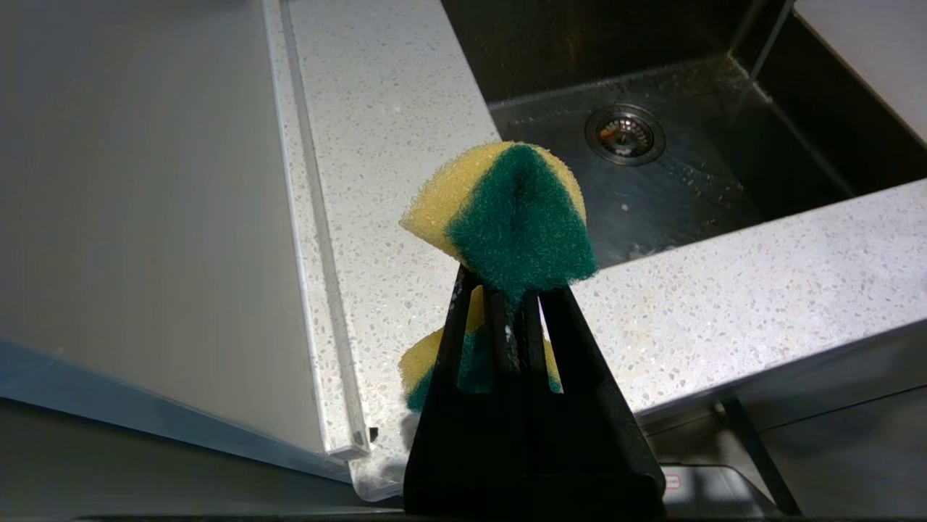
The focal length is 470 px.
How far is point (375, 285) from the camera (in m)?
0.34
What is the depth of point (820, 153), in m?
0.66
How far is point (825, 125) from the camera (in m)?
0.65
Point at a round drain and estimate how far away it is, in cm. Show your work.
Position in the image: (626, 138)
Endpoints: (585, 134), (663, 134)
Size in pixels = 663 − 585 = 78 px
Real size ≈ 11.7 cm
Depth = focal length × real size ÷ size in pixels = 470 × 11.7 ÷ 78 = 70.5 cm
